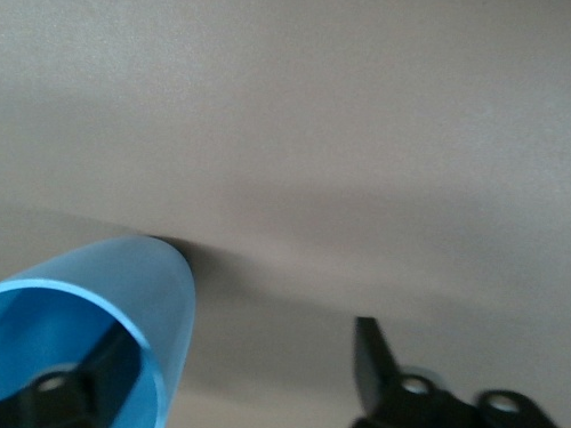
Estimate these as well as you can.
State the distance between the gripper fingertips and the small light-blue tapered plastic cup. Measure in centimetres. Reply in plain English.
Something like 9.3 cm.

